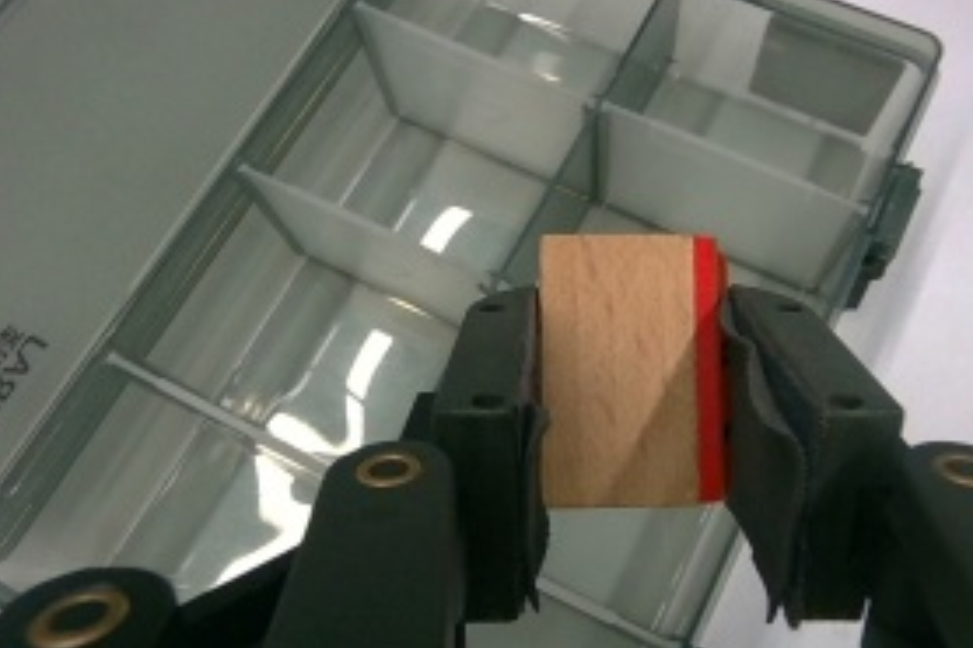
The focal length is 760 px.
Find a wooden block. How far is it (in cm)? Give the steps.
Position in the image: (628, 285)
Edges: (631, 236), (631, 506)
Apparent size = 506 - 236 = 270 px
Real size ≈ 3.2 cm
Distance from the camera = focal length * real size / apparent size = 760 * 3.2 / 270 = 9.0 cm
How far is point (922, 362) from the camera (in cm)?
19.3
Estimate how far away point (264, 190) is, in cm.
16.8
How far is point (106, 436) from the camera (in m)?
0.189
